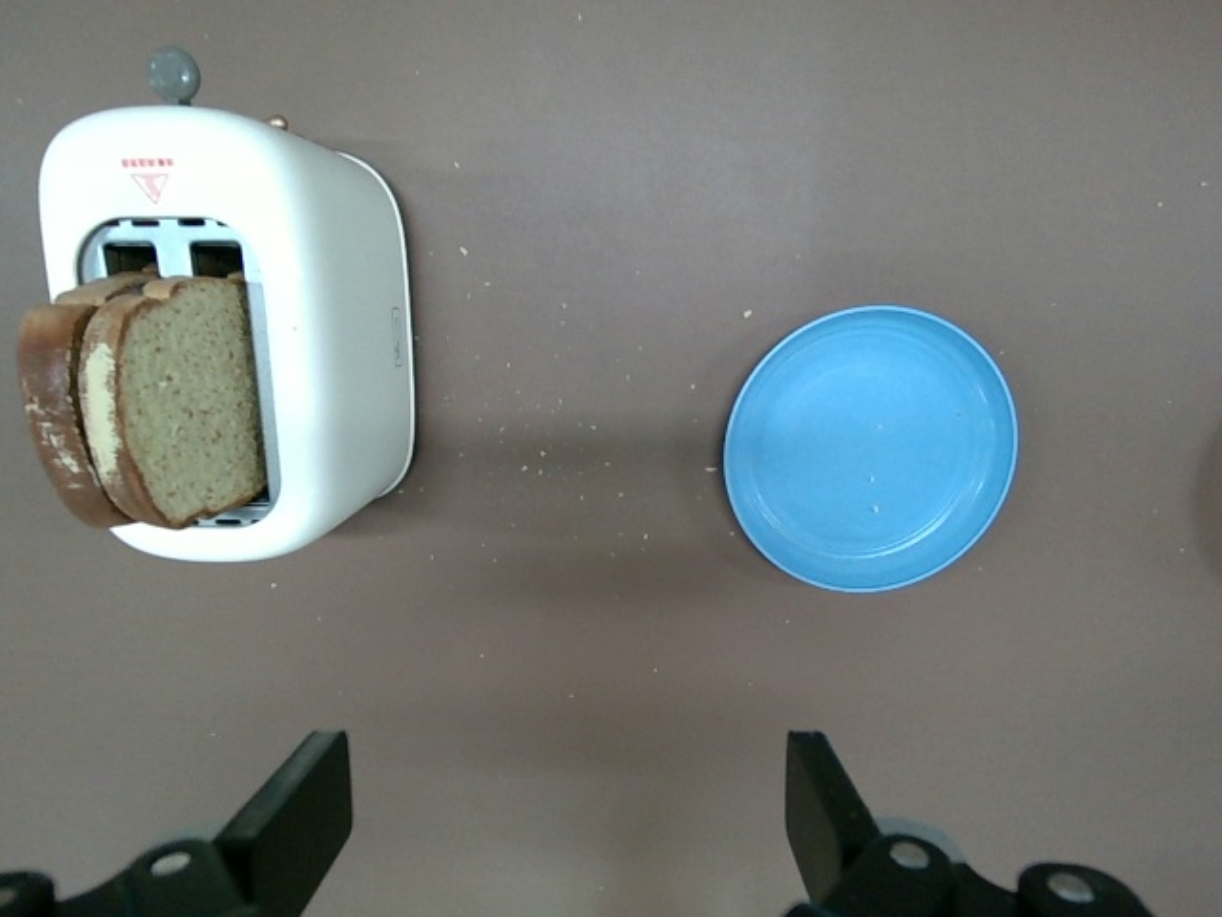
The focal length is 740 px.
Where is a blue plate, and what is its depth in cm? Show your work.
Pixel: (871, 438)
Opposite edges: (726, 448), (1016, 448)
Size in pixels = 1016 - 726 = 290 px
Real size: about 19.6 cm
Depth = focal length * real size / size in pixels = 740 * 19.6 / 290 = 50.0 cm
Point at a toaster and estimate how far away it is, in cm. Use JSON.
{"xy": [184, 190], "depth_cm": 33.7}
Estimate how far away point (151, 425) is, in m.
0.305
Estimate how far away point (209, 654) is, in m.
0.570
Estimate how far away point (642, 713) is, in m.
0.573
